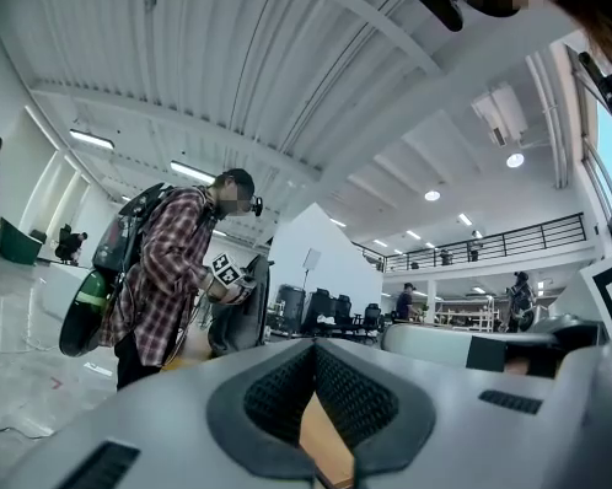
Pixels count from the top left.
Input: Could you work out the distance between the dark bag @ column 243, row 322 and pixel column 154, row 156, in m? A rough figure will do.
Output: 4.1 m.
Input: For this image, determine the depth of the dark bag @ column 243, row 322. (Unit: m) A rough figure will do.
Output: 0.7 m.
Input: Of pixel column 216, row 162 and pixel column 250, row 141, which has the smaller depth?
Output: Pixel column 250, row 141.
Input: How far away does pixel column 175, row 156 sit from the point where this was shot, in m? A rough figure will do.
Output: 2.9 m.
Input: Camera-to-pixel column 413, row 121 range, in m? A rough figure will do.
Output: 1.4 m.
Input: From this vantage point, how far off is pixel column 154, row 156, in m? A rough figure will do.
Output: 2.9 m.
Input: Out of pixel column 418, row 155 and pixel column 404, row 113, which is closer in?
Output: Pixel column 404, row 113.
